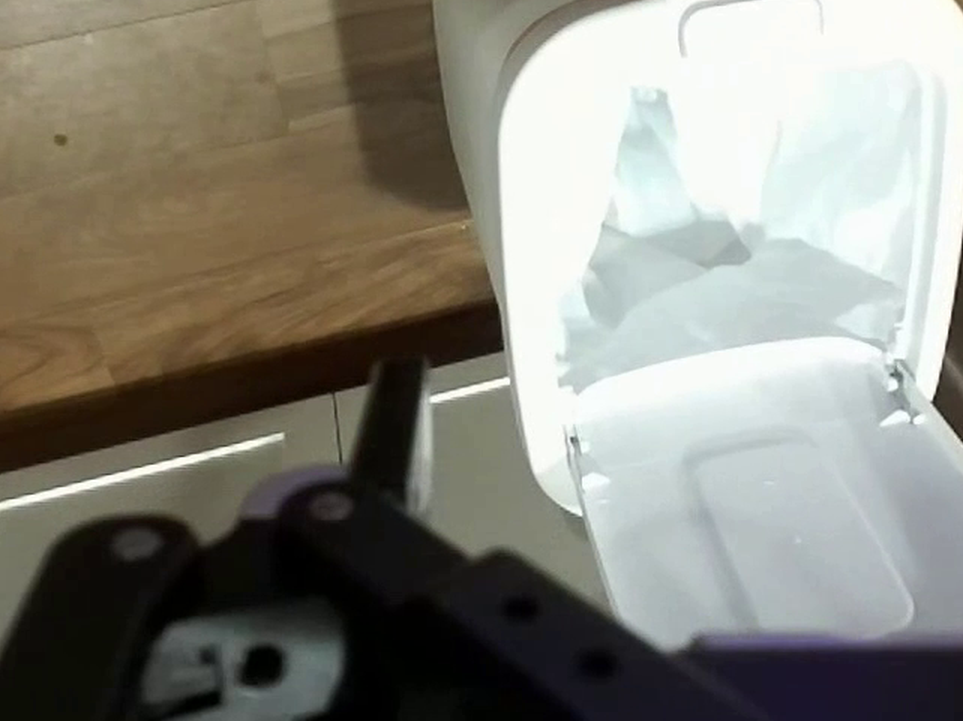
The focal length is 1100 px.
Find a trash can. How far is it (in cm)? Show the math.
Location: (738, 414)
Opposite edges: (506, 332), (959, 241)
Size in pixels = √((959 − 506)² + (332 − 241)²) = 462 px
Real size ≈ 31.8 cm
Distance = focal length × real size ÷ size in pixels = 1100 × 31.8 ÷ 462 = 75.7 cm
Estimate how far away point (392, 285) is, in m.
1.353
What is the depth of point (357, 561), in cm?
10.6
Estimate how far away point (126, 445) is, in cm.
122.9
